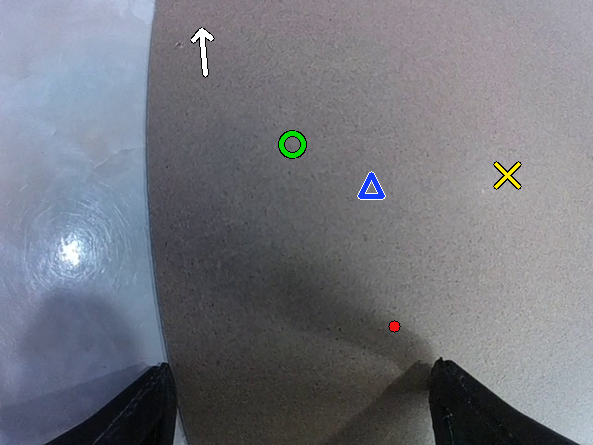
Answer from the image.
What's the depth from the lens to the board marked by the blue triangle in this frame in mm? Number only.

110

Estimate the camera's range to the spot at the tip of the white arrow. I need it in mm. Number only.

124

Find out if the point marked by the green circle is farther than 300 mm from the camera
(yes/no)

no

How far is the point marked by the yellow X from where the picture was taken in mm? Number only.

110

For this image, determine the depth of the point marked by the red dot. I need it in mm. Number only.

101

